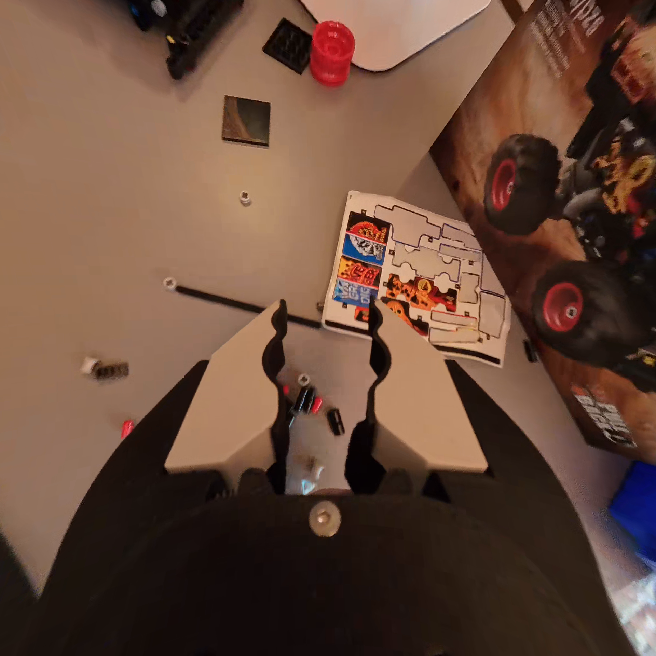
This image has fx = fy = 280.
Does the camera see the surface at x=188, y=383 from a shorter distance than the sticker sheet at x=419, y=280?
yes

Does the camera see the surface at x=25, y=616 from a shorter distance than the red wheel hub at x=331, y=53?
yes

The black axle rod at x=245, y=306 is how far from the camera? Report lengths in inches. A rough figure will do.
~7 inches

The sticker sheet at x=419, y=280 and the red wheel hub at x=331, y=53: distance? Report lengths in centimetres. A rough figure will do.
~18 centimetres

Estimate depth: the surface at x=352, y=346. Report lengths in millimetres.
~193 millimetres

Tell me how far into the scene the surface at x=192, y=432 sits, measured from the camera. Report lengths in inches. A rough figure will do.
~3 inches

